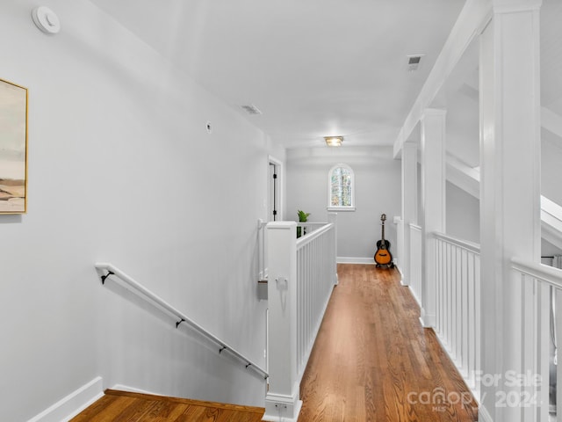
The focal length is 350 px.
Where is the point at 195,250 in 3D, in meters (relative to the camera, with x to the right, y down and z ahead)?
(-0.83, 0.38, 3.38)

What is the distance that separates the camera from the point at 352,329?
3.35 meters

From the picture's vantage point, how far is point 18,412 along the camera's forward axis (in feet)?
5.47

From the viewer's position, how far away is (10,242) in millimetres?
1647

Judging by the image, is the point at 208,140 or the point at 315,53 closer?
the point at 315,53

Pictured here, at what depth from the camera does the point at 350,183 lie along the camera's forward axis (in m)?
7.36

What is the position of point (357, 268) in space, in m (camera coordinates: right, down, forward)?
(1.47, 1.10, 6.65)

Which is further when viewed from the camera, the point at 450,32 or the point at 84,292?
the point at 450,32

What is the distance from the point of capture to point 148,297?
260cm

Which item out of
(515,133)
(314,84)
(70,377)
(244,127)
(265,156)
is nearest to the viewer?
(515,133)

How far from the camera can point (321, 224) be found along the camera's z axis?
19.3 ft

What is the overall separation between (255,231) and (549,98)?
375 cm

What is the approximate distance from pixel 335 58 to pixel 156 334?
2.66 m

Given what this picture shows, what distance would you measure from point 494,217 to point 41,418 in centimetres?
246

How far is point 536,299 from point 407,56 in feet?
7.07

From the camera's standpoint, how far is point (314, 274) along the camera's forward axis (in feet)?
10.3

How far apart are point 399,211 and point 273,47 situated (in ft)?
17.1

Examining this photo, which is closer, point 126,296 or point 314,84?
point 126,296

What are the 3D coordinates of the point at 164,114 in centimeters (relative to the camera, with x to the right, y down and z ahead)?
(-97, -80, 289)

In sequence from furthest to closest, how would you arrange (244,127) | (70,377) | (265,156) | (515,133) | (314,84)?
1. (265,156)
2. (244,127)
3. (314,84)
4. (70,377)
5. (515,133)

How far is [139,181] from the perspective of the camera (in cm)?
256

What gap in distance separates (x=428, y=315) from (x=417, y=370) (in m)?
0.98

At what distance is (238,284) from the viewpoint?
4484 millimetres
